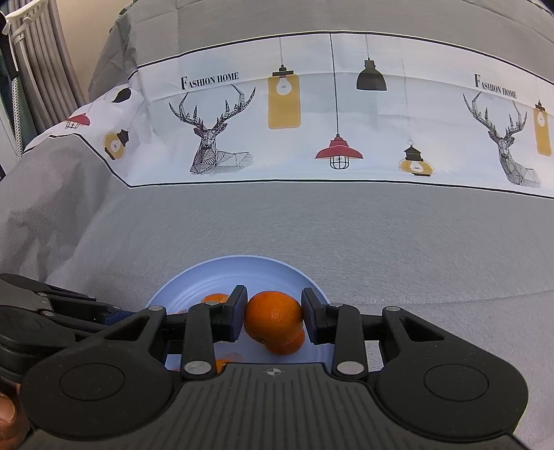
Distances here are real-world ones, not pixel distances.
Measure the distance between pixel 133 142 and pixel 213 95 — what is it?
205 mm

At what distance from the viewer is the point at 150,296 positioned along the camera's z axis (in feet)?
0.928

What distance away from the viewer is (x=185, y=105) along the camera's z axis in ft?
1.612

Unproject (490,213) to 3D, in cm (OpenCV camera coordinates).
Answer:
(33.3, -2.7, 29.6)

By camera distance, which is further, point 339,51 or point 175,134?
point 175,134

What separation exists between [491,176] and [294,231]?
1.294ft

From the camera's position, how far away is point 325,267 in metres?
0.284

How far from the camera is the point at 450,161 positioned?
380 millimetres

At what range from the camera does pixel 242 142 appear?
474 mm

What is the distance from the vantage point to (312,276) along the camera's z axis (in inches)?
10.96

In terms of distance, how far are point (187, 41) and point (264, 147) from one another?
305mm

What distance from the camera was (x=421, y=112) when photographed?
391 mm

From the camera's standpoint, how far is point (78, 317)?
0.451 feet

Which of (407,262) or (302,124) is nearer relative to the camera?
(407,262)

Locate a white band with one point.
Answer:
(312, 114)

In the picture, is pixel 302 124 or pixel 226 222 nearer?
pixel 226 222

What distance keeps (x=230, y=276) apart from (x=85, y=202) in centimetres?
33.3

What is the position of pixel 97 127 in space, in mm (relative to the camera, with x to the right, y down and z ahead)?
(-360, -210, 404)
